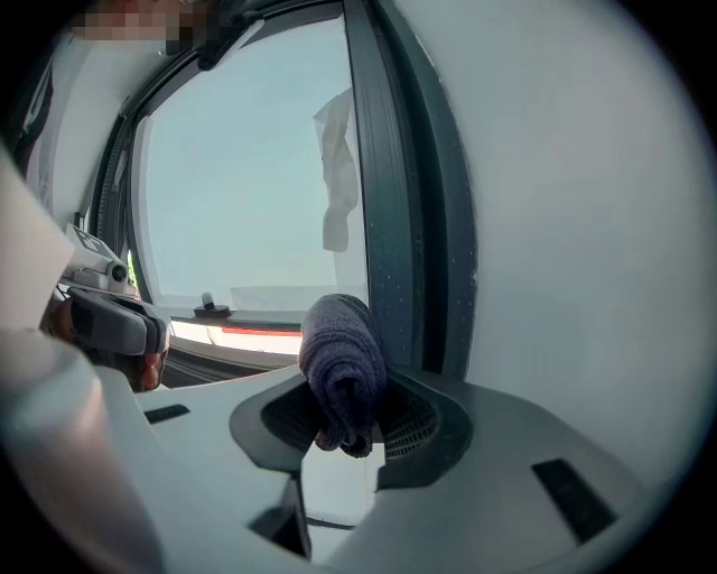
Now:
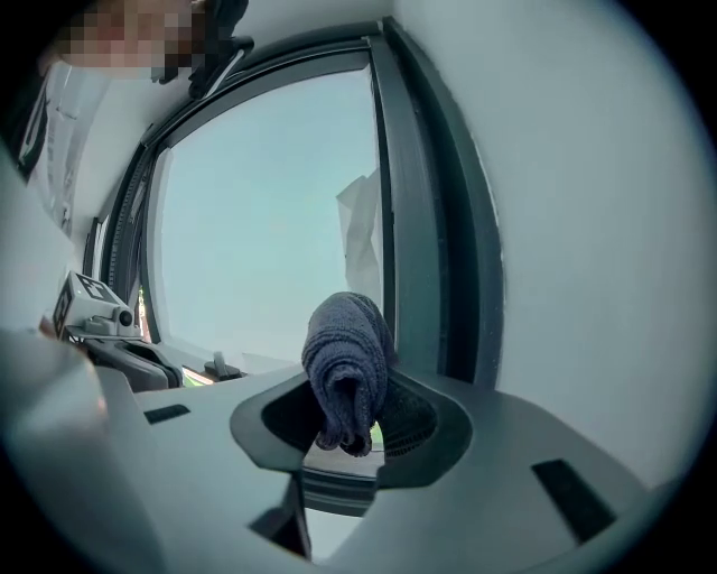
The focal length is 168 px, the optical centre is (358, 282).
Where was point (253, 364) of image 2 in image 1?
[242, 300]
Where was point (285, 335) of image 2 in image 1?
[269, 259]
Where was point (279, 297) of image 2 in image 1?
[261, 220]
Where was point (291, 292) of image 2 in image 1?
[273, 212]
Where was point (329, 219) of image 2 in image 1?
[307, 138]
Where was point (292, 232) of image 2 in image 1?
[272, 155]
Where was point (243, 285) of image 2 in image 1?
[227, 216]
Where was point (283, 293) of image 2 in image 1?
[266, 214]
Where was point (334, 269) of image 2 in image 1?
[313, 182]
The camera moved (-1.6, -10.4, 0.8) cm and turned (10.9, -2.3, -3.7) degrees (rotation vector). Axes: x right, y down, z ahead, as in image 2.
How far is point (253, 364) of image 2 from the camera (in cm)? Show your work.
Match in image 1: (242, 300)
Lens distortion: too large to triangulate
Depth ~ 33.6 cm
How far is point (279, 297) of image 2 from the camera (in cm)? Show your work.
Match in image 1: (261, 220)
Lens distortion: too large to triangulate
Depth ~ 31.2 cm
